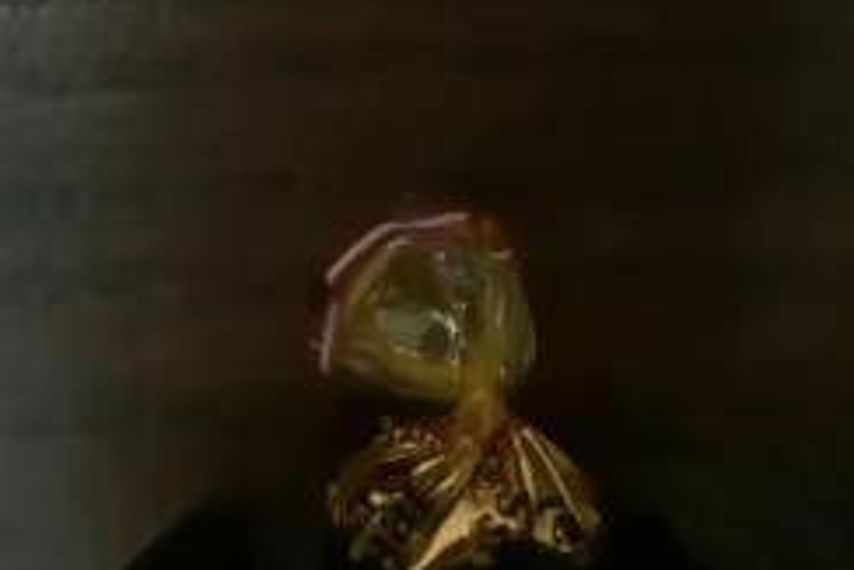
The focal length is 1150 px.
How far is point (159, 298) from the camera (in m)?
0.085
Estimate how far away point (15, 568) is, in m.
0.090
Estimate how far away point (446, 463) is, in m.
0.076
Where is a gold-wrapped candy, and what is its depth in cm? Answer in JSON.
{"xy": [463, 515], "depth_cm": 7.4}
